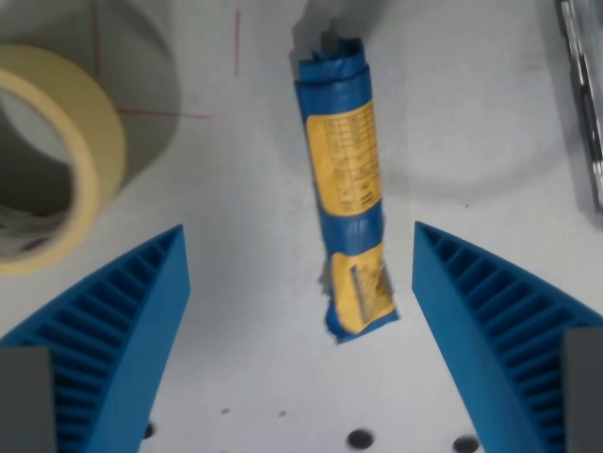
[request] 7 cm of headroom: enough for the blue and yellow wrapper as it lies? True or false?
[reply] true
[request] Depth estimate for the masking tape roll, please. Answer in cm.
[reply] 24.6
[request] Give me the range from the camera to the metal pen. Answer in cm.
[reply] 26.7
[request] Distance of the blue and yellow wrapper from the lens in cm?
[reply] 24.4
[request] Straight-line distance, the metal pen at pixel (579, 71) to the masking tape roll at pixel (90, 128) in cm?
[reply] 22.3
